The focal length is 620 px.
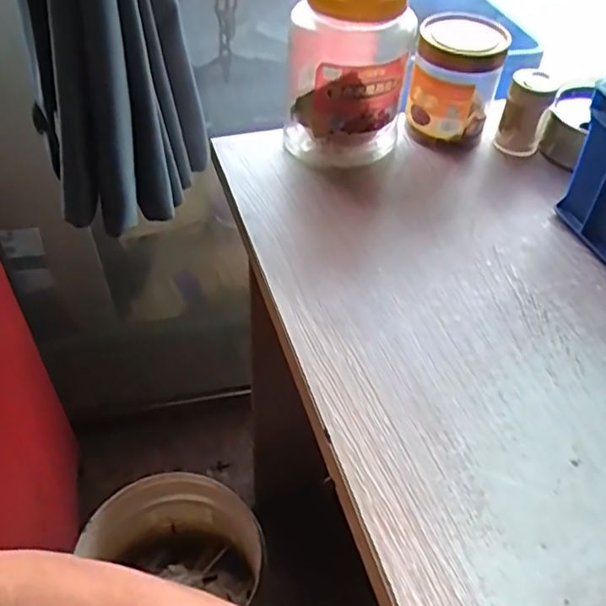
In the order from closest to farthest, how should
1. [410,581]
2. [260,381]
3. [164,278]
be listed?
1. [410,581]
2. [260,381]
3. [164,278]

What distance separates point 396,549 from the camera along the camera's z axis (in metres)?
0.358

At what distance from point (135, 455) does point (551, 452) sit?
0.932m

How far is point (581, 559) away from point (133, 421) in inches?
37.96

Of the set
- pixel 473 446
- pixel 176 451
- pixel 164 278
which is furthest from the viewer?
pixel 164 278

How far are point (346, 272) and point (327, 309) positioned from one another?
57mm

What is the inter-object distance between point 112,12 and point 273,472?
74.4 centimetres

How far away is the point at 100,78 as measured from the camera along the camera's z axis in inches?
24.12

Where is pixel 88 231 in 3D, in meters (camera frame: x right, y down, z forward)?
(-0.368, -0.122, 1.067)

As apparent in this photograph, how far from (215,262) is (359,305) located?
1.008 m

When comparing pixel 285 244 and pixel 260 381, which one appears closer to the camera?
pixel 285 244

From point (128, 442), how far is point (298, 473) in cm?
34.4

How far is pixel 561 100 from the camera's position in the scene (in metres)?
0.638

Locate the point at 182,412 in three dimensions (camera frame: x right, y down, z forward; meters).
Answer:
(-0.234, 0.213, 1.213)

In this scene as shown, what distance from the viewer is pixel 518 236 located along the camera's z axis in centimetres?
56.5

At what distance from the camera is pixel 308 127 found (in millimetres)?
602

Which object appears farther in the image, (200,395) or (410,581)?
(200,395)

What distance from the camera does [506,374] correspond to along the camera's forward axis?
450mm

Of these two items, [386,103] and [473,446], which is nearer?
[473,446]

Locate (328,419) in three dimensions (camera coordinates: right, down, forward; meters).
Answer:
(0.017, 0.077, 0.415)

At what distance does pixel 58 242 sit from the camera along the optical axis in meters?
1.082

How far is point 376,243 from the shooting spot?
566mm

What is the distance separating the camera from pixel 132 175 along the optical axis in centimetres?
70.1
